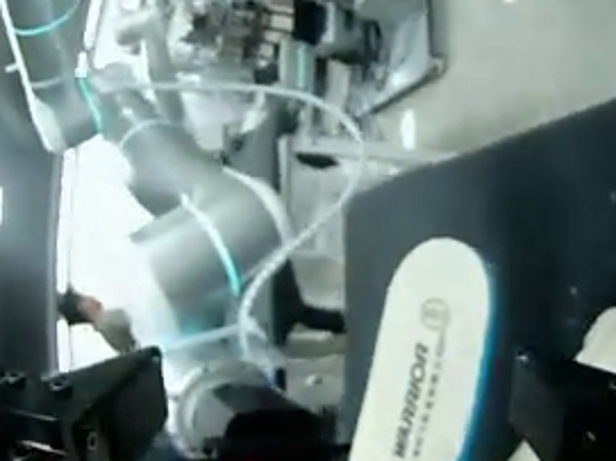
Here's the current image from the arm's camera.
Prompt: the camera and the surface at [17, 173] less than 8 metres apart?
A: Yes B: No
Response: A

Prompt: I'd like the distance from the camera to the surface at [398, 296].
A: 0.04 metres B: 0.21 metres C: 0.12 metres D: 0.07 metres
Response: B

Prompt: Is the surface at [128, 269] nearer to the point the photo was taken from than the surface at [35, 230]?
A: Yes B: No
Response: A

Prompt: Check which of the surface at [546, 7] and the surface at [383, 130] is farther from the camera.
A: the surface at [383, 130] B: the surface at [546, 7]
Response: A

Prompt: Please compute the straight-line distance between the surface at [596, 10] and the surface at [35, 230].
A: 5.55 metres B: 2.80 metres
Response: A

